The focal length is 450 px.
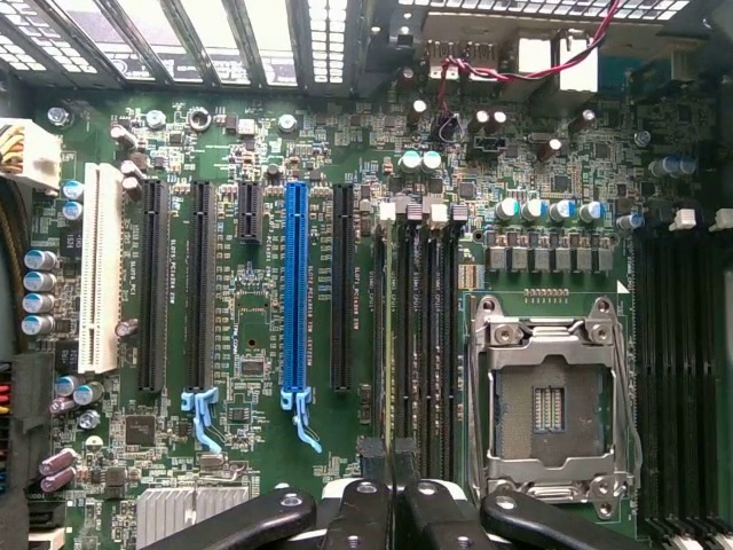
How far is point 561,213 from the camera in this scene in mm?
210

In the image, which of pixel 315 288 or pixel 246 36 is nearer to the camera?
pixel 246 36

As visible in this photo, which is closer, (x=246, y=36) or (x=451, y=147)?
(x=246, y=36)

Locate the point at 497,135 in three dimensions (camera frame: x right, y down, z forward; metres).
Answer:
(0.063, -0.069, 0.213)

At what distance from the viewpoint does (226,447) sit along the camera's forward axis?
200 mm

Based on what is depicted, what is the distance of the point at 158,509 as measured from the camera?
0.190 meters

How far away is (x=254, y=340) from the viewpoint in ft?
0.668

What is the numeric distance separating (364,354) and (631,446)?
0.134m

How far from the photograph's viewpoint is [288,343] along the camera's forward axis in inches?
7.78

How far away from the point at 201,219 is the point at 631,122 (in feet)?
0.700

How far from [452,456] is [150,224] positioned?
17.0cm

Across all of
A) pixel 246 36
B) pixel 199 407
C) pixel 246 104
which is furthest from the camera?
pixel 246 104

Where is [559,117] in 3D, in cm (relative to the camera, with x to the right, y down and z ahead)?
(9.5, -8.0, 21.9)

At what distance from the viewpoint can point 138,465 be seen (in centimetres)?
19.7

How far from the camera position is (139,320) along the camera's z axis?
19.4cm

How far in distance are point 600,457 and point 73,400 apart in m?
0.237

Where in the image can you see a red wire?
(523, 77)

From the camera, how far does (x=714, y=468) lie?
0.700ft
